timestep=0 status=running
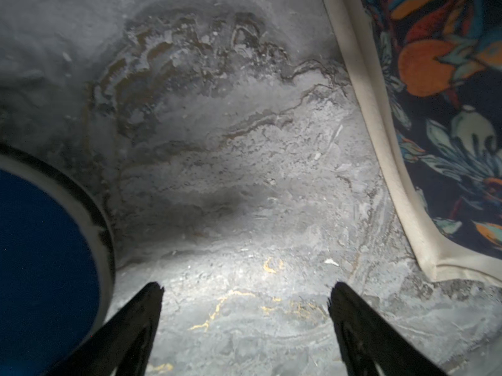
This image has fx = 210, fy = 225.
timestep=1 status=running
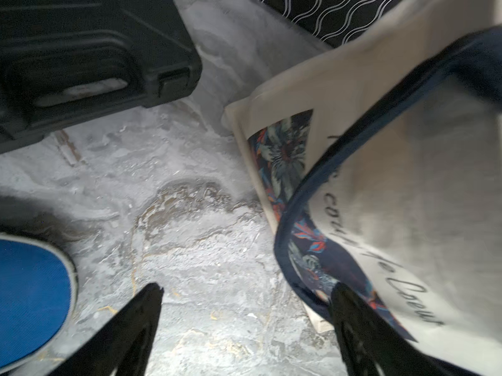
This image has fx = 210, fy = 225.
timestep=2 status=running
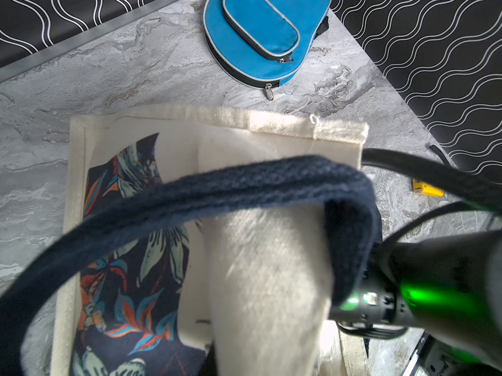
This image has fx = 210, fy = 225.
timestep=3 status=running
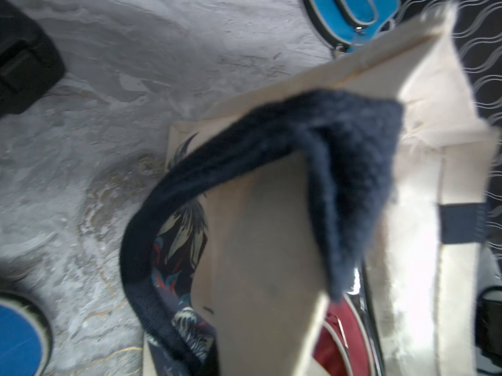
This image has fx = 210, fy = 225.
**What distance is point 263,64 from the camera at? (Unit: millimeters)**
Depth: 340 mm.

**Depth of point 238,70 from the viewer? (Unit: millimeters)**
About 318 mm from the camera.

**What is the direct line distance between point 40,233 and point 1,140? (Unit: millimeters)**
Just about 93 mm.

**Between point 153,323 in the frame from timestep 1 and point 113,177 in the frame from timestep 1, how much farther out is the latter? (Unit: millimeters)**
About 133 mm.

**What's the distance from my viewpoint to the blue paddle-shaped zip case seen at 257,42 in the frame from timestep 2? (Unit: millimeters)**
The depth is 349 mm.

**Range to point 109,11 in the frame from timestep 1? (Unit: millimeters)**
Depth: 181 mm.

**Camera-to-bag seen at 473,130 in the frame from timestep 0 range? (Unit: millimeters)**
That's 94 mm.

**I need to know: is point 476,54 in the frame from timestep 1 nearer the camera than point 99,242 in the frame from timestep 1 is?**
Yep.

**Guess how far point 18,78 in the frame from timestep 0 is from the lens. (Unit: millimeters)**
Looks like 91 mm.

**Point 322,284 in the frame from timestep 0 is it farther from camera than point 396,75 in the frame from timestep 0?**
Yep.

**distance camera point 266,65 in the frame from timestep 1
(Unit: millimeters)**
About 354 mm.

